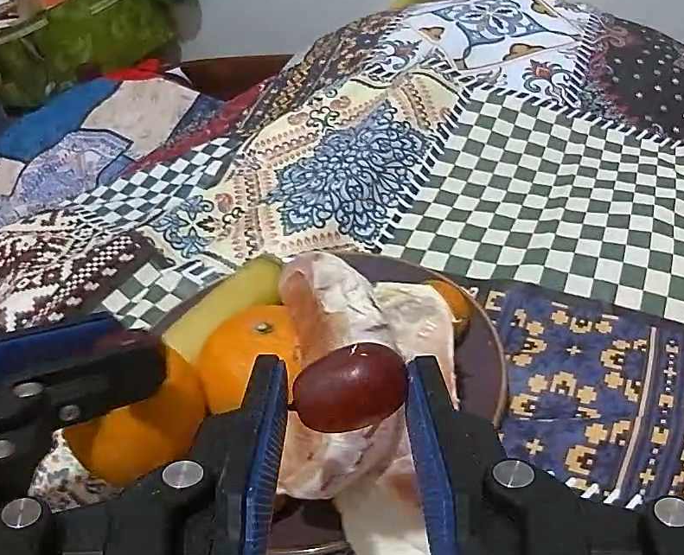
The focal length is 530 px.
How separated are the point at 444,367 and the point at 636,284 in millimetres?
145

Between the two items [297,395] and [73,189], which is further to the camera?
[73,189]

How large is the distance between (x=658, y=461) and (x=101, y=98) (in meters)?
1.057

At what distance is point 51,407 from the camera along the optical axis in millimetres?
121

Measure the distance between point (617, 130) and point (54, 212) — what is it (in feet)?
1.607

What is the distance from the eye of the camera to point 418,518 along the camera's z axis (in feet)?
0.540

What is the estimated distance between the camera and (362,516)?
0.166 meters

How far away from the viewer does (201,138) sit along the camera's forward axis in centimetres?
54.0

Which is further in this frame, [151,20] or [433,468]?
[151,20]

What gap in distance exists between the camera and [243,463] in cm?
8.3

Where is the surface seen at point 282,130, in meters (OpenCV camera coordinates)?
(-0.051, -0.124, 0.440)

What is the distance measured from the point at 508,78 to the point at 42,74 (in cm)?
145.5

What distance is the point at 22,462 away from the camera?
0.098 metres

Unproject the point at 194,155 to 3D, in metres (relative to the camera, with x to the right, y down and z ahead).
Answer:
(-0.140, -0.115, 0.486)

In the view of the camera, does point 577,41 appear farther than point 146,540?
Yes

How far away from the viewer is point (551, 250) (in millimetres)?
294

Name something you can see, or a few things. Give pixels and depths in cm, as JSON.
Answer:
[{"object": "pomelo", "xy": [355, 302], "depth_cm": 18.3}, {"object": "plate", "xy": [486, 363], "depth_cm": 23.5}]

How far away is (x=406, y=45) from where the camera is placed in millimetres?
469
